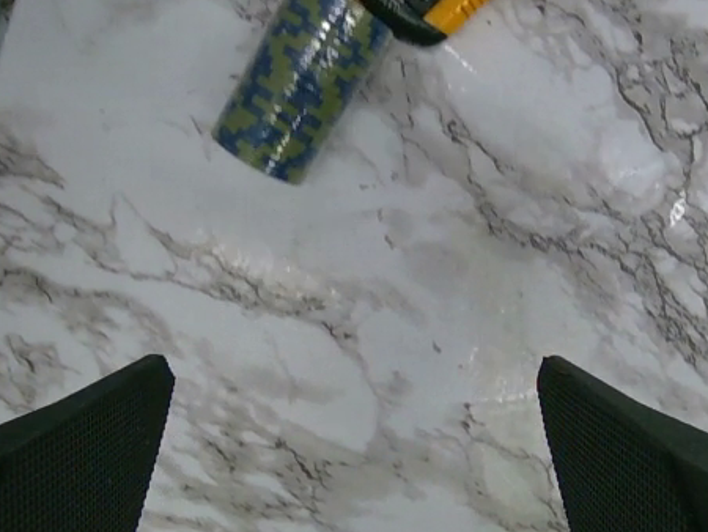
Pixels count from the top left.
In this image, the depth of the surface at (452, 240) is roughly 26.7 cm.
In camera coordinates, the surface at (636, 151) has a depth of 25.3 cm.
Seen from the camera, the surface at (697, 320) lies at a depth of 27.0 cm.
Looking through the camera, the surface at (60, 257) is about 28.0 cm away.
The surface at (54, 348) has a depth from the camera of 29.2 cm.
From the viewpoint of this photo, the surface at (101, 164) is 26.7 cm away.
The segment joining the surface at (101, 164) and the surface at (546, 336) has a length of 20.9 cm.
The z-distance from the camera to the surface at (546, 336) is 27.6 cm.
